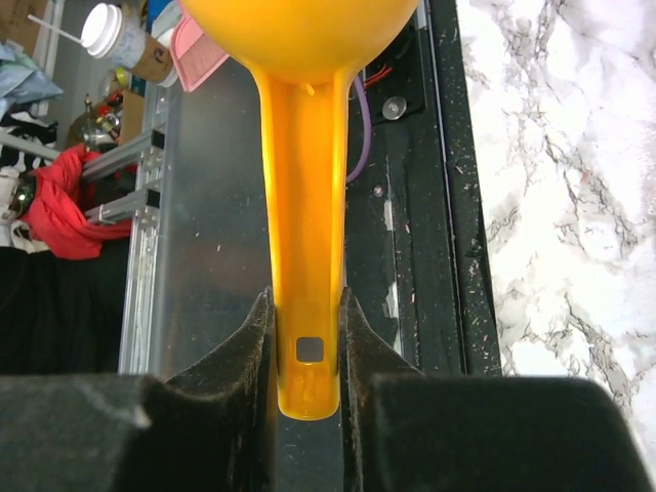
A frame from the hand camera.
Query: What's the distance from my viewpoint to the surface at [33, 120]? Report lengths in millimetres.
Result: 1644 mm
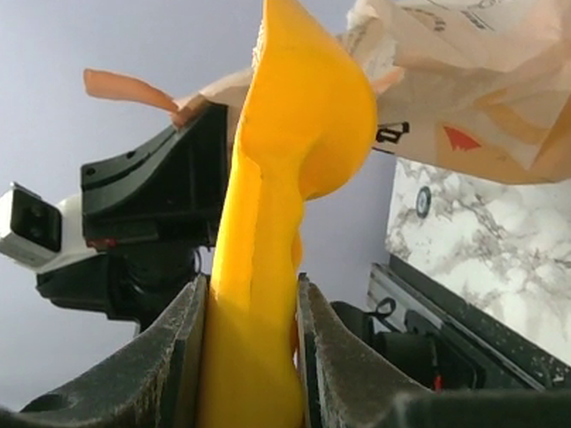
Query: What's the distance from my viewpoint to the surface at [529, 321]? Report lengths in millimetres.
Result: 433 mm
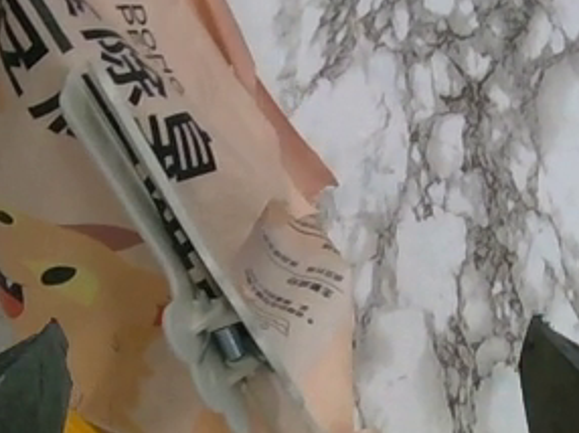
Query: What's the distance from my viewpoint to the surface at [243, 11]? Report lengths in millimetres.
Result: 425 mm
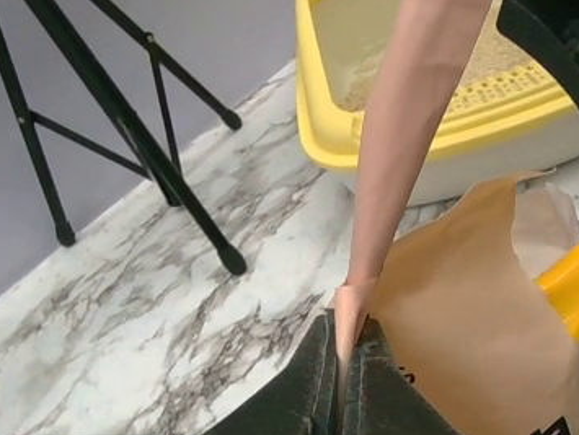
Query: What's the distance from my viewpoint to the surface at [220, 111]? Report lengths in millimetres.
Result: 740 mm
